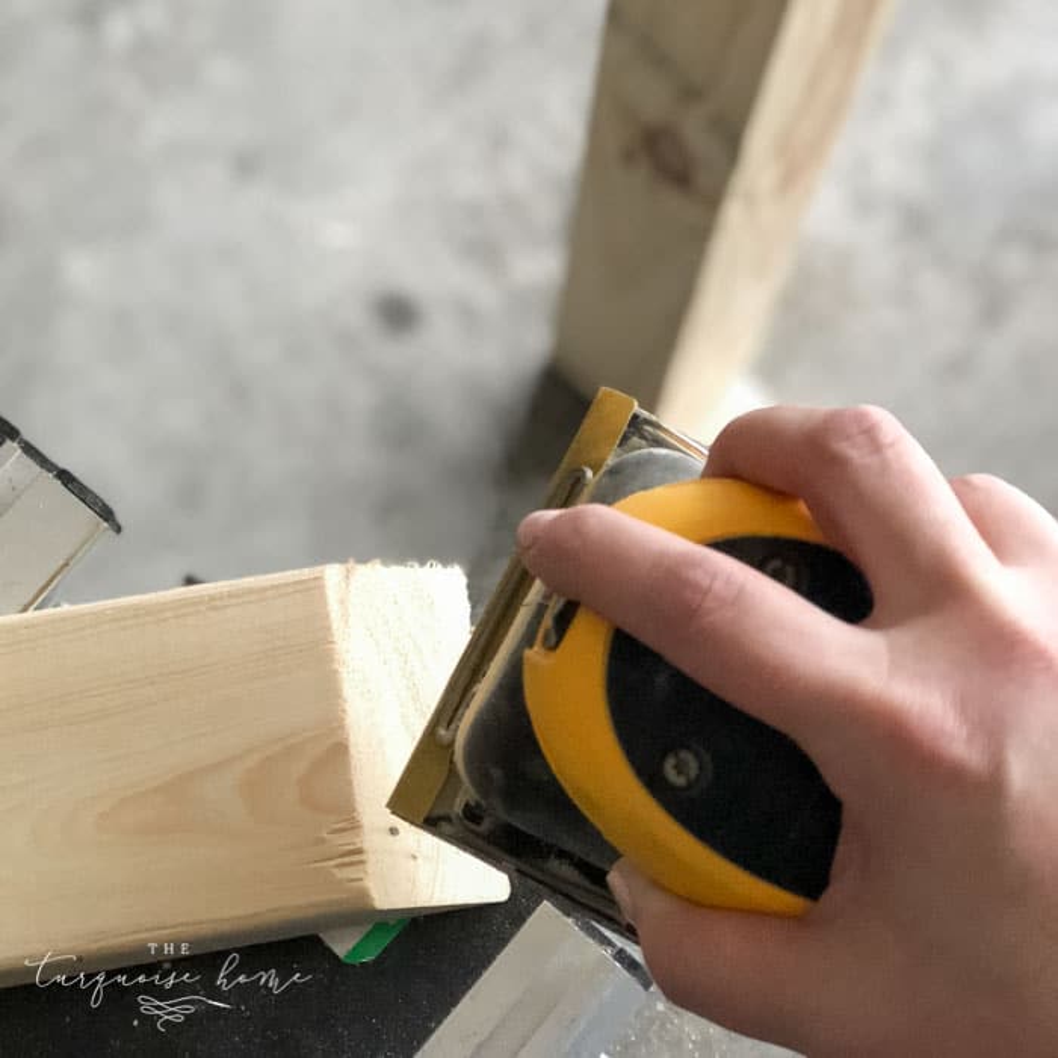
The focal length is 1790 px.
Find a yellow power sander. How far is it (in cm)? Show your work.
Position in the image: (631, 717)
Edge pixels: (594, 916), (680, 436)
Apparent size = √((680 − 594)² + (916 − 436)²) = 488 px
Physical size ≈ 11.5 cm
Distance = focal length × physical size / apparent size = 1790 × 11.5 / 488 = 42.2 cm
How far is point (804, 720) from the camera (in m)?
0.386
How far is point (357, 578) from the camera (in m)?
0.516
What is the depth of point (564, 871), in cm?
46.0
